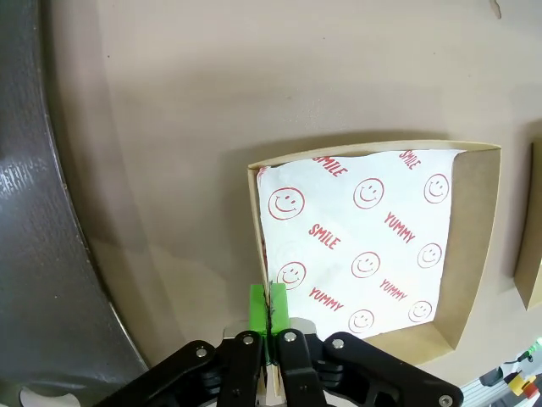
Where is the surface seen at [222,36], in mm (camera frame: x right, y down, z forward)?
(-22, -79, 126)

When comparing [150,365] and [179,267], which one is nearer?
[179,267]

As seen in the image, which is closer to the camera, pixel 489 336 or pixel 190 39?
pixel 190 39

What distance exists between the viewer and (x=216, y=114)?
0.137 m

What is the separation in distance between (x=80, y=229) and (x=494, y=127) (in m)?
0.254

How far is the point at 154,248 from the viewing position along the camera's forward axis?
0.156 meters

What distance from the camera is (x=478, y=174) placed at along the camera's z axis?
0.467 ft

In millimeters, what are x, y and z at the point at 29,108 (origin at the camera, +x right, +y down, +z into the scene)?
(-126, -52, 119)

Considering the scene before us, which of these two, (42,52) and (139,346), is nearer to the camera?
(42,52)

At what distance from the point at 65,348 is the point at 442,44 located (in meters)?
0.314

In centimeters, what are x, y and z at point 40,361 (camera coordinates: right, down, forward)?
(-18.6, 12.4, 17.4)

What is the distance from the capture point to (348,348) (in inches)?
3.66

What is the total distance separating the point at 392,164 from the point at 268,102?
2.76 inches

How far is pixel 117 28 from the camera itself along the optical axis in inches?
4.62

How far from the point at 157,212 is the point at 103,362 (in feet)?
0.417

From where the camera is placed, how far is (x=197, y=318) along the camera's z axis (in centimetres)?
17.4

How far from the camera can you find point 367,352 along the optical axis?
0.089m

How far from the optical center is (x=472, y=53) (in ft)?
0.450

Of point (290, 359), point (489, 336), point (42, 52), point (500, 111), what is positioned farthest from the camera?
point (489, 336)

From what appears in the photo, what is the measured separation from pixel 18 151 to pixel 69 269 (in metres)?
0.074

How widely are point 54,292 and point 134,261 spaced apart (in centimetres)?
6.5

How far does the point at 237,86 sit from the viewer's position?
0.440ft

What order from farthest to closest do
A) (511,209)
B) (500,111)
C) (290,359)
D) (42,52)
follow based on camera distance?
(511,209) → (500,111) → (42,52) → (290,359)
